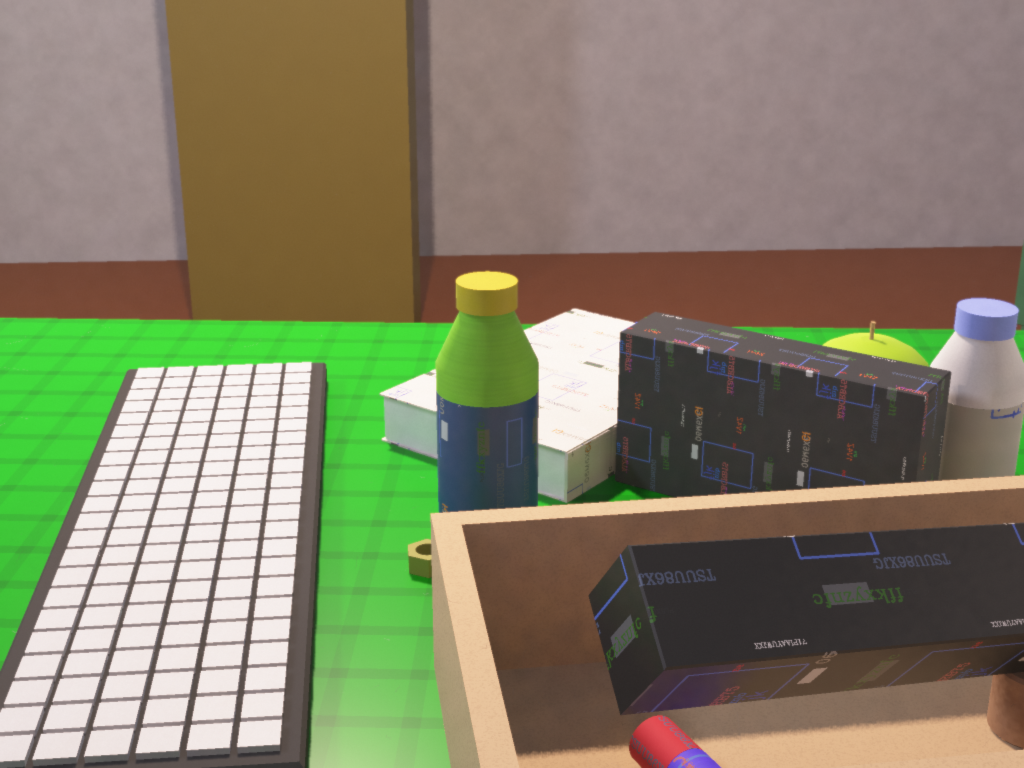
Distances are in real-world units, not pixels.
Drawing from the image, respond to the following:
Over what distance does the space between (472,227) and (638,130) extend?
460 millimetres

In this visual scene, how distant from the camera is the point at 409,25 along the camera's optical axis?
2653 millimetres

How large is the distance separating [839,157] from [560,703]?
2990mm

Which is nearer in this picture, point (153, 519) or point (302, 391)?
point (153, 519)

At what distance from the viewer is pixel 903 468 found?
689 millimetres

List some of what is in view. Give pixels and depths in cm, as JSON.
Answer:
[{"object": "bottle", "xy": [487, 401], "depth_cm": 67.6}]

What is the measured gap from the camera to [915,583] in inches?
19.85

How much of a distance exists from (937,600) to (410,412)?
1.279ft

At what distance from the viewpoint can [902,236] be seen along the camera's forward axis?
3476 mm

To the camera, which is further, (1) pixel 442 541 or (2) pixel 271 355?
(2) pixel 271 355

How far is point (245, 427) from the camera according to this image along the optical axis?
2.712ft

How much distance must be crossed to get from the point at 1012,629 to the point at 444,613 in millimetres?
210

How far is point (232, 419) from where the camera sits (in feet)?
2.72

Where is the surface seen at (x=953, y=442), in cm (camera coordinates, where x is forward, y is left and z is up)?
(72.5, -22.9, -3.0)

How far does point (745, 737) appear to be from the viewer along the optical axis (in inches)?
22.17

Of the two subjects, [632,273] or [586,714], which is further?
[632,273]

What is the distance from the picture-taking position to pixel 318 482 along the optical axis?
2.493 feet

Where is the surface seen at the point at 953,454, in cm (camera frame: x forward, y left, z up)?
(72.7, -22.9, -3.7)
